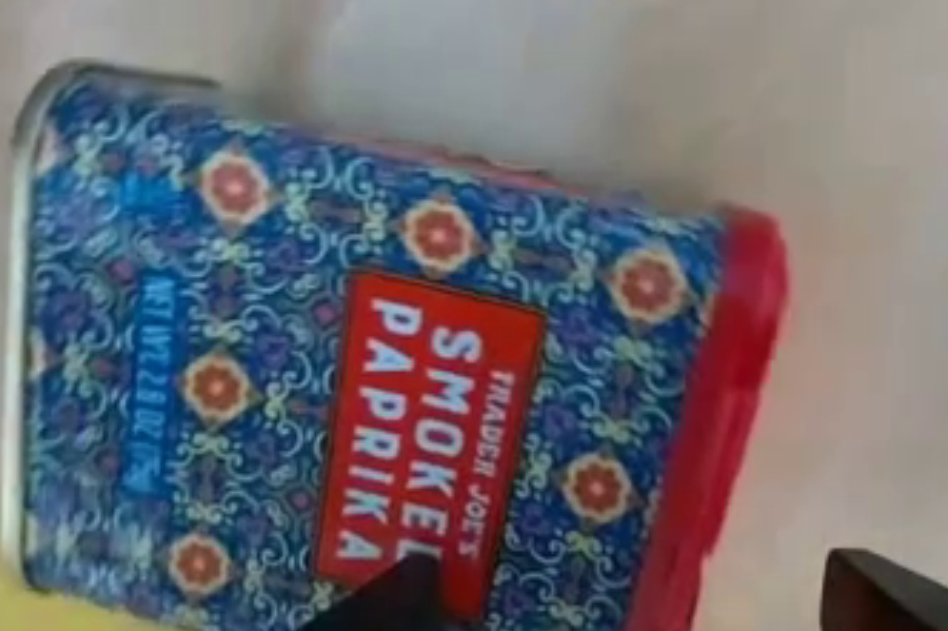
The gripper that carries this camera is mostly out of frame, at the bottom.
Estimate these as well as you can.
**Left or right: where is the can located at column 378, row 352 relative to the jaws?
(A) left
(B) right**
(A) left

